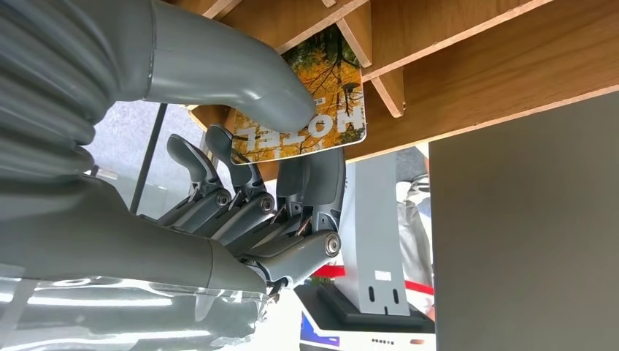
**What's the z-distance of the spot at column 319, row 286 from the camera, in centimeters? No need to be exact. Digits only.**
118

